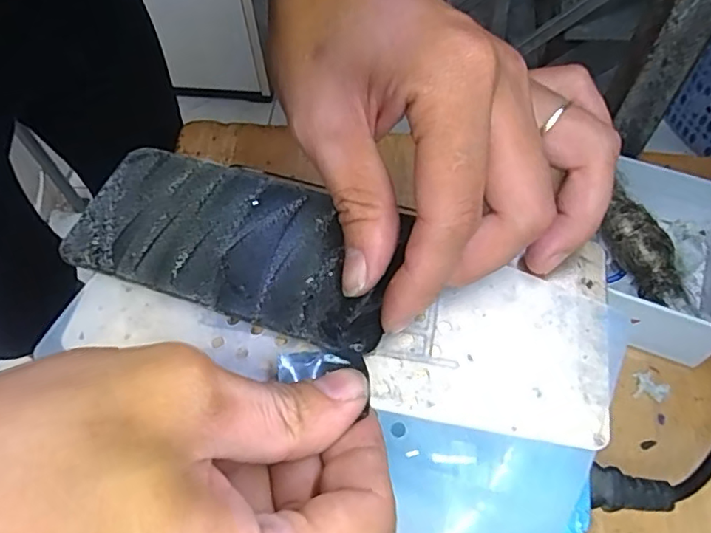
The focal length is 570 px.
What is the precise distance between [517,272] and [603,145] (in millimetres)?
53

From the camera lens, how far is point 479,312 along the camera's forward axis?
204 mm

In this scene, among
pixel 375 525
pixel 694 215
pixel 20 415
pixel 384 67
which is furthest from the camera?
pixel 694 215

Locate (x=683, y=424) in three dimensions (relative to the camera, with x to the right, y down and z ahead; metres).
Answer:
(0.181, 0.087, 0.312)

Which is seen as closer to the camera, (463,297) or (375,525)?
(375,525)

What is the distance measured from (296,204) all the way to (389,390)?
0.273 ft

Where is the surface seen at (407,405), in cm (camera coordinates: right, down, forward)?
(1.7, 4.6, 18.9)

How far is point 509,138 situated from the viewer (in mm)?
179

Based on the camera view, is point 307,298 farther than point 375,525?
Yes

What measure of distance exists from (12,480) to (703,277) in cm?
37.5

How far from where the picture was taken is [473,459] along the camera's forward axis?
0.181 meters

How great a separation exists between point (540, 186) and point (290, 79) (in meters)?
0.090

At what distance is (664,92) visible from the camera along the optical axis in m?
0.327

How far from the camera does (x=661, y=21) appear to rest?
0.295 meters

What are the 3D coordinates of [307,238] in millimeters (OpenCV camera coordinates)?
(-19, -11, 218)

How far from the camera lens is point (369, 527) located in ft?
0.446

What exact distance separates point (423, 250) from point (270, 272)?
63mm

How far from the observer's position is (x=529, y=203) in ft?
0.583

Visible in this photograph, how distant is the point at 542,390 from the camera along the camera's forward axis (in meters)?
0.190

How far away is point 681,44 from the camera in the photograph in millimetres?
301

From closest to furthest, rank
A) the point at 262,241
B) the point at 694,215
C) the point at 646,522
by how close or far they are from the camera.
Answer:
1. the point at 262,241
2. the point at 646,522
3. the point at 694,215

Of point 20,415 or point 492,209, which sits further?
point 492,209

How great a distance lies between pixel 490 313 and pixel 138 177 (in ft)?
0.501
